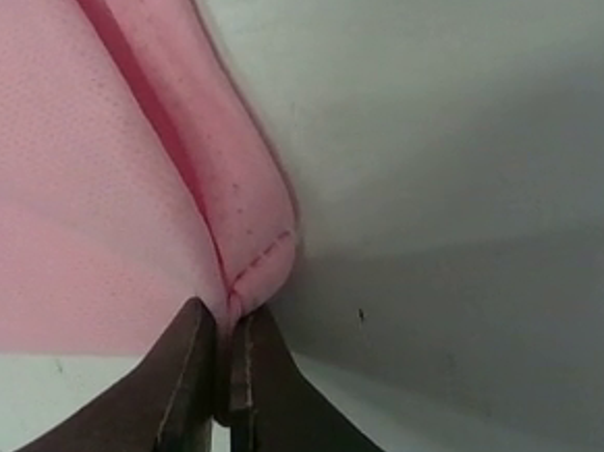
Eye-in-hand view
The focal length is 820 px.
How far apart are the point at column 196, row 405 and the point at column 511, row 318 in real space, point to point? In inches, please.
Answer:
2 inches.
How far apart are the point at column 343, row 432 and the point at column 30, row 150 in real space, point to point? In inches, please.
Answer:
4 inches.
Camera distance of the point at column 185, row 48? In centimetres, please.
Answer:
13 centimetres.
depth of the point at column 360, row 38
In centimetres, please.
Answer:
12 centimetres.
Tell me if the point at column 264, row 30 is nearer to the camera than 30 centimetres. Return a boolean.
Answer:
True
